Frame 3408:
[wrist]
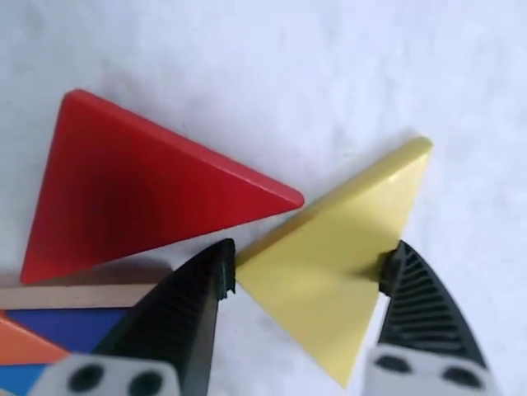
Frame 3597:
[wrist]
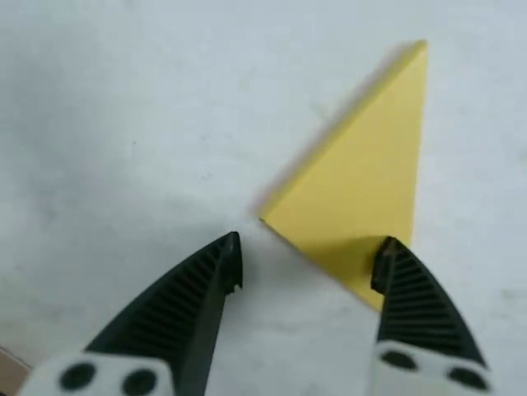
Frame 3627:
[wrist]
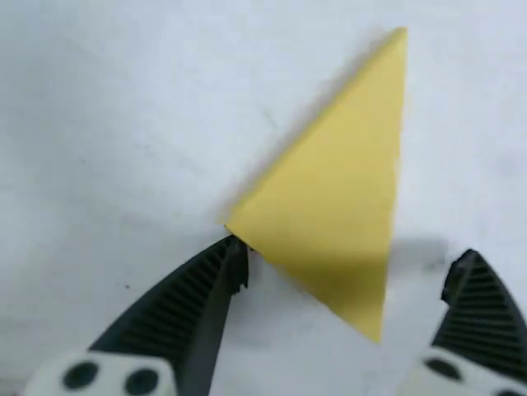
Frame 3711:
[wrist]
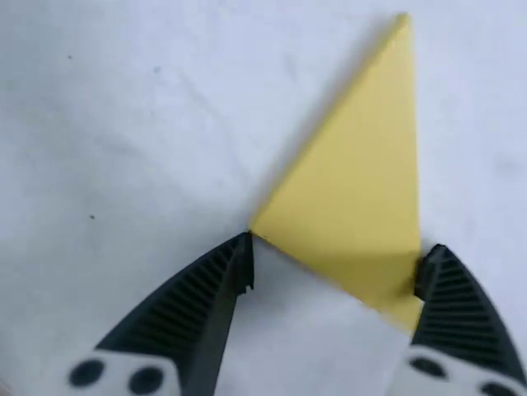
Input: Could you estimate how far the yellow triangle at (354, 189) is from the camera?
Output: Estimated at 12 centimetres.
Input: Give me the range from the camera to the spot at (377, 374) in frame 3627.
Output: Close to 14 centimetres.
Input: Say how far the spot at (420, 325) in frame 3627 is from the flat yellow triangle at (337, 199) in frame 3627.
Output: About 6 centimetres apart.
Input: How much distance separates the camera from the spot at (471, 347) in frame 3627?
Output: The spot at (471, 347) in frame 3627 sits about 8 centimetres away.
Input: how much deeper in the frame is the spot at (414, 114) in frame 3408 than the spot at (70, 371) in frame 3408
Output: Roughly 3 centimetres farther from the camera.
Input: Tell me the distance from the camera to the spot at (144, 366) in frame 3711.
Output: About 8 centimetres from the camera.
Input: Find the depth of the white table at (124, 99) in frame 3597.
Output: Looks like 11 centimetres.
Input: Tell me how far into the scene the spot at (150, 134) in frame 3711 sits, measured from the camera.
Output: Approximately 11 centimetres.
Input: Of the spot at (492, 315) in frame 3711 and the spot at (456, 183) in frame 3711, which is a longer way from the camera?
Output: My answer is the spot at (456, 183) in frame 3711.
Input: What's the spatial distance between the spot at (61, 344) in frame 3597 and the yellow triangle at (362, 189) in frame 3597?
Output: About 14 centimetres.
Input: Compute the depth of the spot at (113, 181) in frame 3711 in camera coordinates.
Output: Around 12 centimetres.
